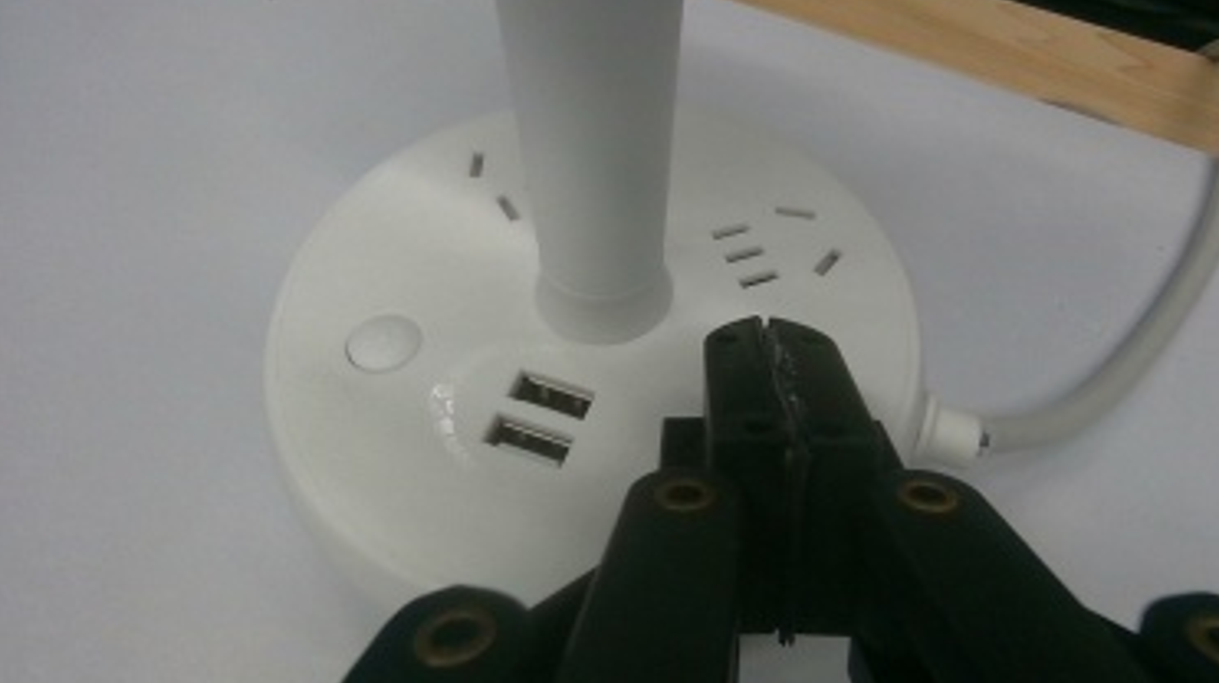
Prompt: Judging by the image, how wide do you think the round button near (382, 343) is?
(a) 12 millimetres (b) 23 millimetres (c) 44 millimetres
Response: a

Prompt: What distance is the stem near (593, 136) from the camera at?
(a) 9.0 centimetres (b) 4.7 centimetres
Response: a

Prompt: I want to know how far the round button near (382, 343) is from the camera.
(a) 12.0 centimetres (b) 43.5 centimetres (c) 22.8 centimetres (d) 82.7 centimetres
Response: a

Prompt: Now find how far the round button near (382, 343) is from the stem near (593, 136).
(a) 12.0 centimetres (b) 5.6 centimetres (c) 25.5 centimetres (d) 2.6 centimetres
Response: b

